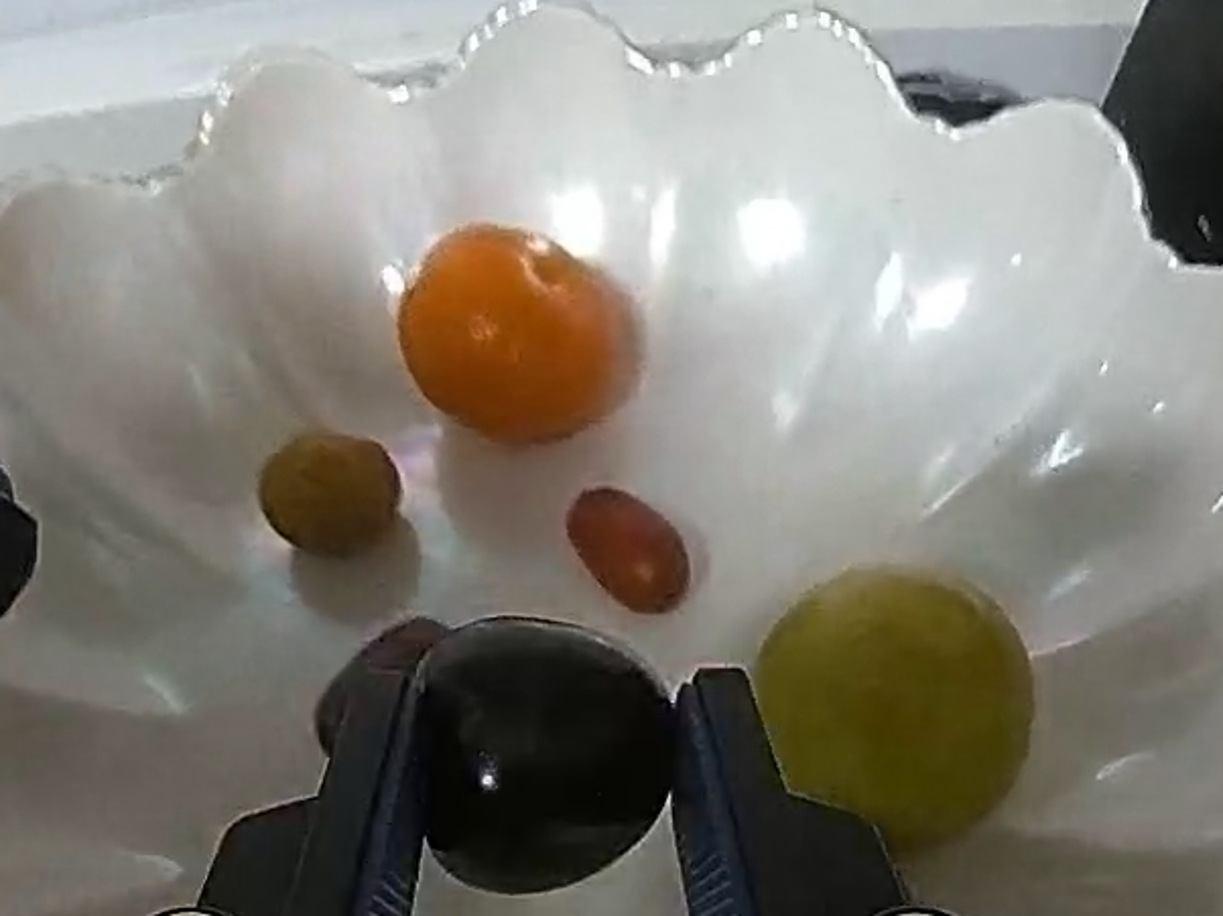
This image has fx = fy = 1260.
**Question:** Were the wrist camera rolled upside down about its lens axis, would the green fruit at (896, 689) show up to the left or right of the small orange fruit at (512, 332)?
(1) right (2) left
**Answer:** (2)

**Question:** Suppose the small orange fruit at (512, 332) is centered in the frame; which way should the camera turn to center the green fruit at (896, 689) instead, left or right?
(1) right (2) left
**Answer:** (1)

**Question:** Drag the white scalloped bowl at (919, 340) horizontally toward the nearest side edge of the frame. Which of its sides is at the front, right or left?
(1) right (2) left
**Answer:** (1)

**Question:** Reading the image line by line, starting at the top like a page of text, which of the small orange fruit at (512, 332) or the green fruit at (896, 689) comes later?
(1) the small orange fruit (2) the green fruit
**Answer:** (2)

**Question:** Sweeping upward from the bottom border of the picture, would the small orange fruit at (512, 332) be reached after the green fruit at (896, 689)?
(1) no (2) yes
**Answer:** (2)

